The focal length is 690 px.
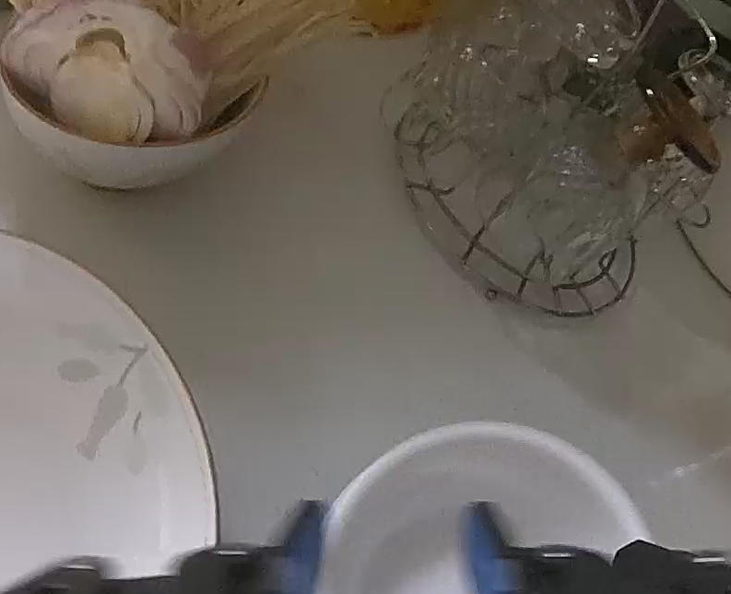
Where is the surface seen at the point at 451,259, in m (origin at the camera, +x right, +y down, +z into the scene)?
(0.045, -0.020, 0.362)

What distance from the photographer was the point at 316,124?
37.5 centimetres

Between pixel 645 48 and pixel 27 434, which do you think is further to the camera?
pixel 645 48

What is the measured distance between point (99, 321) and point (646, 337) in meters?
0.316

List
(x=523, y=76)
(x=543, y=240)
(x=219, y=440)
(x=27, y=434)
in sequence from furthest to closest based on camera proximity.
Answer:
(x=543, y=240), (x=523, y=76), (x=219, y=440), (x=27, y=434)

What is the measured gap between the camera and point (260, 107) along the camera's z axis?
366 millimetres

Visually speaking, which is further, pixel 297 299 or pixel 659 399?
pixel 659 399

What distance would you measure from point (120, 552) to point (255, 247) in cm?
15.6

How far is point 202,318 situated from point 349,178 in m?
0.120

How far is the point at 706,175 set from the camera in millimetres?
289

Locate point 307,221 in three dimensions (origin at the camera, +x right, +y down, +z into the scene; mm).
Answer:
(-28, -37, 338)

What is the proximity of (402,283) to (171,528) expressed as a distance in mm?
180

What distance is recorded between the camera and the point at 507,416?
1.068ft

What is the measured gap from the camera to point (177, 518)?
199 millimetres

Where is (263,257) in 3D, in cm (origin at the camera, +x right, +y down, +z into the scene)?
(-4.7, -1.8, 31.7)

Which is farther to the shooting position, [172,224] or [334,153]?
[334,153]

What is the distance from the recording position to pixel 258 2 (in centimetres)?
26.7

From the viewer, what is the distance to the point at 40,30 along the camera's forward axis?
8.47 inches

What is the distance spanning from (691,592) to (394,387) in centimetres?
22.6

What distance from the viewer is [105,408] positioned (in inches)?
8.62

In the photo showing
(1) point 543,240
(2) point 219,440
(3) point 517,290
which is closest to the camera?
(2) point 219,440

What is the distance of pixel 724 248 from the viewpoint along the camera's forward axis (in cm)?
44.4
